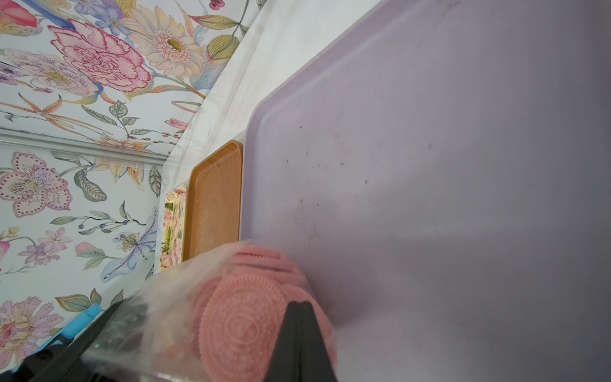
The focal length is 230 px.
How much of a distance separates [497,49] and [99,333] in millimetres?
185

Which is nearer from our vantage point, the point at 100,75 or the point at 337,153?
the point at 337,153

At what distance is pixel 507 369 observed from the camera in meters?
0.076

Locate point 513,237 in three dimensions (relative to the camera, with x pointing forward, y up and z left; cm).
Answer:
(7.8, -1.4, -6.9)

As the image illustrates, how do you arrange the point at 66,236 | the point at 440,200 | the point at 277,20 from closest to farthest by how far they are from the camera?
the point at 440,200 < the point at 277,20 < the point at 66,236

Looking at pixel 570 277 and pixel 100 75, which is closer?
pixel 570 277

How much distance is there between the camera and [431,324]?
0.309 feet

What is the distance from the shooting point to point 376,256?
11.6cm

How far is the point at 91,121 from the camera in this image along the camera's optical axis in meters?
0.558

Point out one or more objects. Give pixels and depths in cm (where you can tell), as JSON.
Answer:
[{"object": "pink cookies", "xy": [241, 329], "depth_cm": 9.2}, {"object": "ziploc bag", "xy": [163, 311]}]

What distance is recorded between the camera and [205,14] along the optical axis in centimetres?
30.9

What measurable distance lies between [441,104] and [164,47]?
42.4cm

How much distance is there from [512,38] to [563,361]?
0.316 feet

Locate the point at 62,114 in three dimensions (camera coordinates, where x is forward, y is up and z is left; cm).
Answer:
(52.5, 16.8, 57.9)

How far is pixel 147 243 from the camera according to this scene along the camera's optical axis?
0.755 metres

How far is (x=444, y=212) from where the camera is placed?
94 millimetres

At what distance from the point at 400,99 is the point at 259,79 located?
18.1cm

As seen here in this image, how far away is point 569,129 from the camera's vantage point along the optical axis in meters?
0.070
